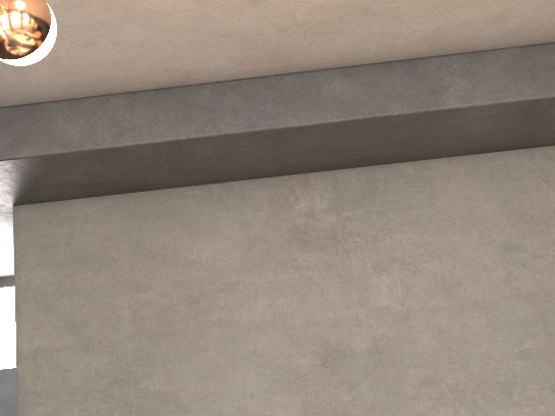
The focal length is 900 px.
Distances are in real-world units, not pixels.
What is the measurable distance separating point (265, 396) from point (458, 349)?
43.2 inches

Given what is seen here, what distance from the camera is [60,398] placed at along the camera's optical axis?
5016 millimetres

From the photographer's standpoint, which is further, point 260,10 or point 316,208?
point 316,208

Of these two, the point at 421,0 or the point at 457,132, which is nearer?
the point at 421,0

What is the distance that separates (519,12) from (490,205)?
126 centimetres

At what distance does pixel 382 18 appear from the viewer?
4253 mm

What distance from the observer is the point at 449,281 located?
5.09 meters

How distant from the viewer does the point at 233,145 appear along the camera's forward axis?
4780mm

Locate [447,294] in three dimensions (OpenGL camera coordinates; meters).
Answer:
(0.95, -0.49, -5.08)

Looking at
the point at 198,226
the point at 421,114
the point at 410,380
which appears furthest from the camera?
the point at 198,226

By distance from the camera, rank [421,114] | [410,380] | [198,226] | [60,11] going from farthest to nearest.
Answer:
[198,226], [410,380], [421,114], [60,11]

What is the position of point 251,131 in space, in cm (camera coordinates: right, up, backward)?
(-13, 39, -462)

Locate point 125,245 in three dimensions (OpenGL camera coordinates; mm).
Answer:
(-889, -219, -5257)

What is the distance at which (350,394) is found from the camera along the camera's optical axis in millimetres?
4940

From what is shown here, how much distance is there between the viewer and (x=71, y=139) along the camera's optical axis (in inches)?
184

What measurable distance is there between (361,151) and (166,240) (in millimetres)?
1240

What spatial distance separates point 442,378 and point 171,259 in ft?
5.48

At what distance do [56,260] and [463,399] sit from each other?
2450 mm

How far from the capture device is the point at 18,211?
535 centimetres

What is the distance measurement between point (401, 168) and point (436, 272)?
0.65m

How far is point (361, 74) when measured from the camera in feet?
15.4

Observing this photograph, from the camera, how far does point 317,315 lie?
508cm

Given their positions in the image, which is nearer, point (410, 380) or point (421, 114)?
point (421, 114)
